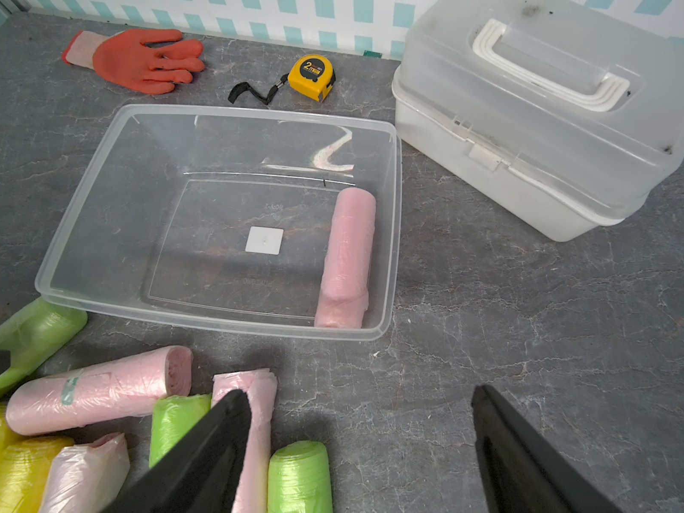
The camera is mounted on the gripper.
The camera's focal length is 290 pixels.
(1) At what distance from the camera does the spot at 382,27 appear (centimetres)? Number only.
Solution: 44.0
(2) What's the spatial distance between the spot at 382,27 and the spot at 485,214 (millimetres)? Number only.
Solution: 325
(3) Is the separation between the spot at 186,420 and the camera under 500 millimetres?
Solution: Yes
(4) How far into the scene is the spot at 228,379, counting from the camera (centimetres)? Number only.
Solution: 25.8
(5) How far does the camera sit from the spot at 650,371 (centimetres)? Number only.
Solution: 27.5
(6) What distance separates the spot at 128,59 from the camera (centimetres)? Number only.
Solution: 45.2
